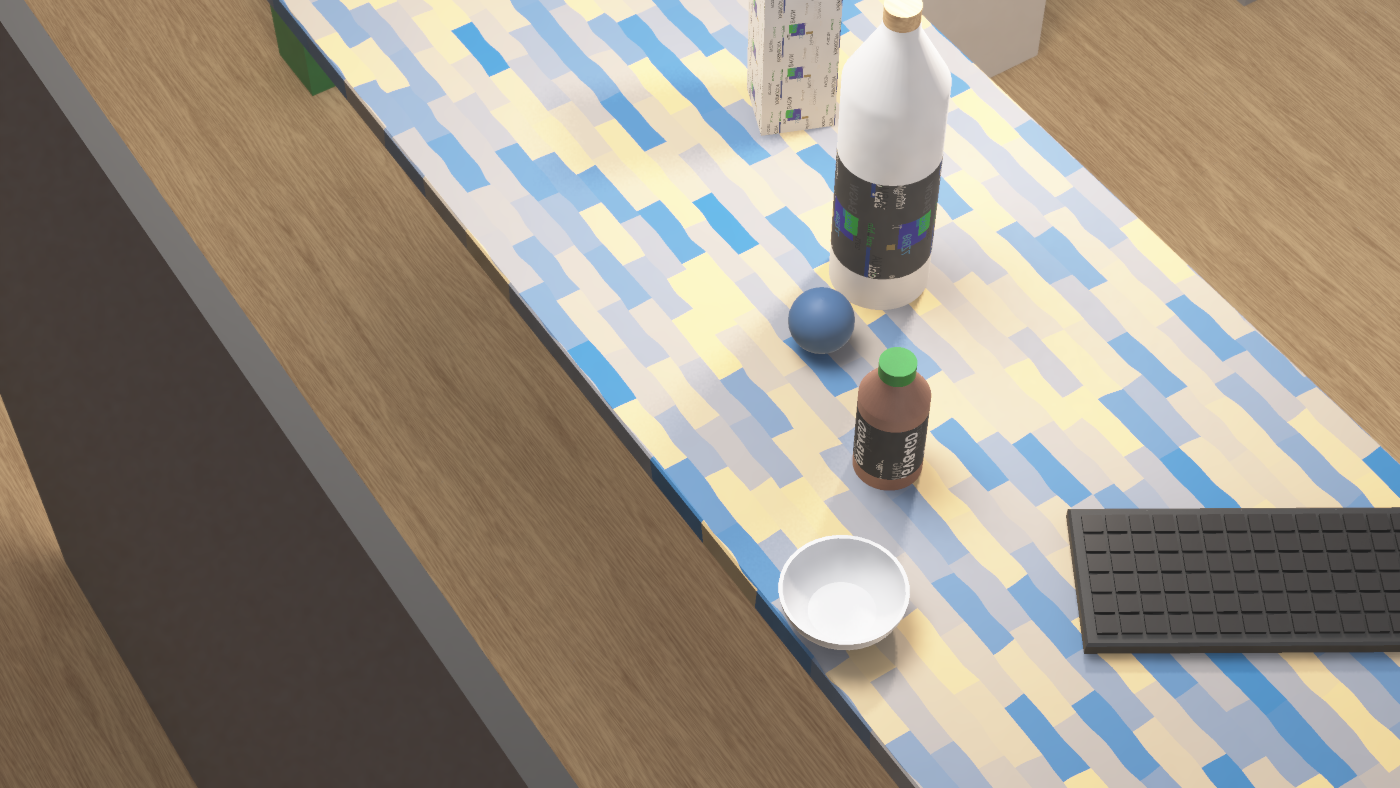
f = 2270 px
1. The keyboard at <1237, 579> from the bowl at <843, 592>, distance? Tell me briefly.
Somewhere around 0.31m.
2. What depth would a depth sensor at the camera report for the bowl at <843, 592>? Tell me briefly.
Around 1.79m.
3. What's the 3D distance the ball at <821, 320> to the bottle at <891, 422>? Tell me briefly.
About 0.15m.
